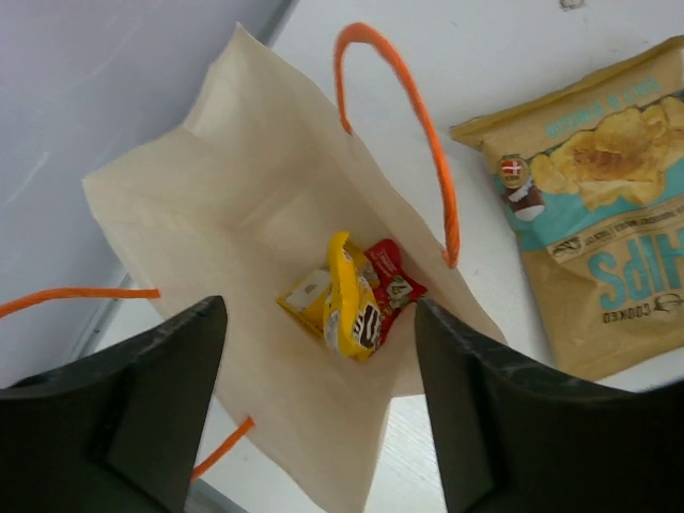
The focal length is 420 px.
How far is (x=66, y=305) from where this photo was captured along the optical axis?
1.547ft

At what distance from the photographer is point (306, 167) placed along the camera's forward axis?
406 millimetres

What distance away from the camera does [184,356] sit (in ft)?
0.370

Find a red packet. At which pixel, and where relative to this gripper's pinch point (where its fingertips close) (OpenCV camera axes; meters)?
(395, 280), offset (0.064, 0.002, 0.250)

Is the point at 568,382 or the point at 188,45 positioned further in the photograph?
the point at 188,45

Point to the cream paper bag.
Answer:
(257, 203)

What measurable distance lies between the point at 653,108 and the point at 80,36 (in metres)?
0.459

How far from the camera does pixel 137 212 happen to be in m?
0.222

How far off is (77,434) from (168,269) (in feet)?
0.563

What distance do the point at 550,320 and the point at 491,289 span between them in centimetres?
6.3

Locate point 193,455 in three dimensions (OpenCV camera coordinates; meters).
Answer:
(-0.041, 0.057, 0.121)

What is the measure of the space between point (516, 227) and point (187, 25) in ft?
1.232

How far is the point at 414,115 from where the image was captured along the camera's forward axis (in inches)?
17.92

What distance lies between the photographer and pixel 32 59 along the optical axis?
297mm

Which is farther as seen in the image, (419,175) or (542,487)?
(419,175)

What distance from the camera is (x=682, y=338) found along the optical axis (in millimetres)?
376

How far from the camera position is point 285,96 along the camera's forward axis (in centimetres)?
23.0

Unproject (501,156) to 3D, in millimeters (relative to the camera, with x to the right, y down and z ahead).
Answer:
(150, -93, 374)

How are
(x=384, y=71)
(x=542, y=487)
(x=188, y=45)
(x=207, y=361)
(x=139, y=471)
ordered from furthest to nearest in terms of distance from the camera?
(x=384, y=71)
(x=188, y=45)
(x=207, y=361)
(x=139, y=471)
(x=542, y=487)
